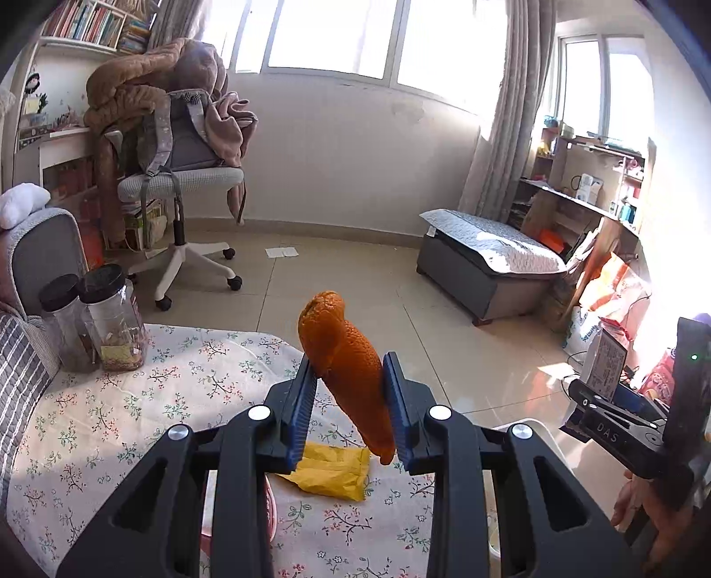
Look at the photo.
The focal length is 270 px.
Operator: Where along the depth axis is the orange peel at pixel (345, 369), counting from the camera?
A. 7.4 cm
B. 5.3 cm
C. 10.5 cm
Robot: C. 10.5 cm
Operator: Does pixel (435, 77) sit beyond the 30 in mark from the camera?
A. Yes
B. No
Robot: A. Yes
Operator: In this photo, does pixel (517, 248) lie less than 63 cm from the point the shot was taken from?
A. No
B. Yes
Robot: A. No
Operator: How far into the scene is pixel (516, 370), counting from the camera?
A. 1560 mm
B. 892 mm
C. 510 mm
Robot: B. 892 mm
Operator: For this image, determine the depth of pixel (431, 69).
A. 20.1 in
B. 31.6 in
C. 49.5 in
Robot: C. 49.5 in
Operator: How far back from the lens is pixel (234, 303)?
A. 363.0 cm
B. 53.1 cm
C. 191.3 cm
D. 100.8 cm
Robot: D. 100.8 cm
